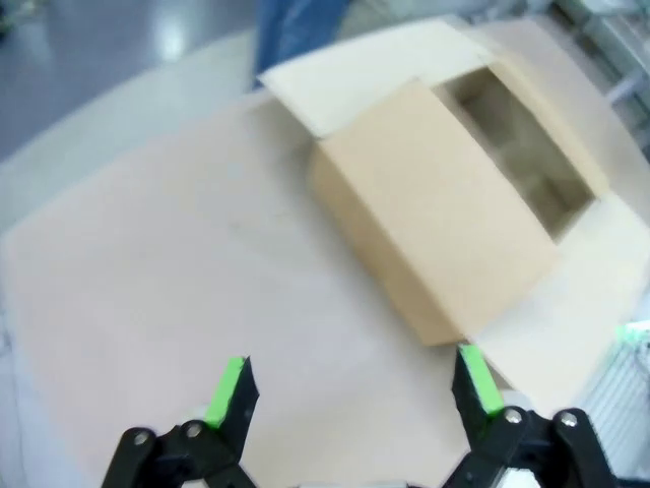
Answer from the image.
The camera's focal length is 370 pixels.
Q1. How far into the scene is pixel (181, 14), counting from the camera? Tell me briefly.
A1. Maybe 1.676 metres.

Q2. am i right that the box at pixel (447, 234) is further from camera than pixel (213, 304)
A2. No

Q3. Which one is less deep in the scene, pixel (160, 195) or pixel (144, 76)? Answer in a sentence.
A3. That would be pixel (160, 195).

